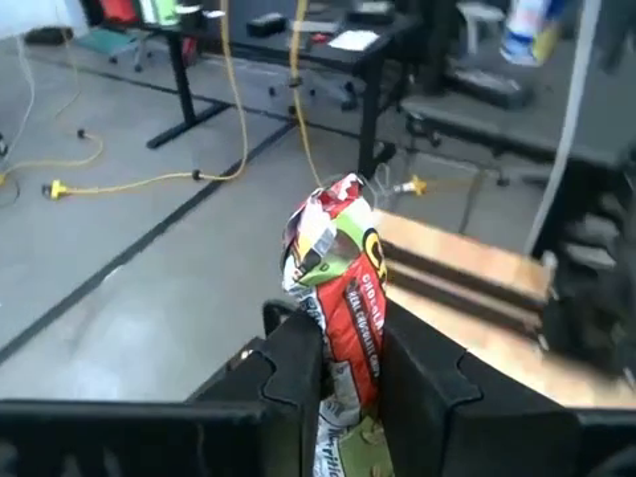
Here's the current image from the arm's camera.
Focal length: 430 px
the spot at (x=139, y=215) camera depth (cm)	229.2
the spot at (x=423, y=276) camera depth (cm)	74.3
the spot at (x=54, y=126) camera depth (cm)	307.3
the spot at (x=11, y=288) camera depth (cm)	188.9
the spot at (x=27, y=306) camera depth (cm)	180.4
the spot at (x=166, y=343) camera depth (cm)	167.4
